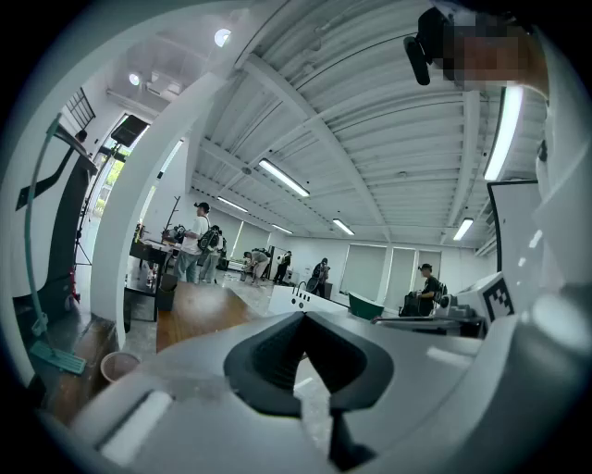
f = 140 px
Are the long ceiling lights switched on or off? The long ceiling lights are switched on.
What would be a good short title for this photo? Gripper's view of a busy workshop
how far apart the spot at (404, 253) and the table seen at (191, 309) Around 5.17 m
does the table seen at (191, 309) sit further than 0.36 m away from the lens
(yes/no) Yes
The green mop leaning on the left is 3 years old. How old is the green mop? 3 years old
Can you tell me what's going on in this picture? A fisheye view past a dark-tipped gripper shows a bright white room with tables, equipment and several people standing or working in the background.
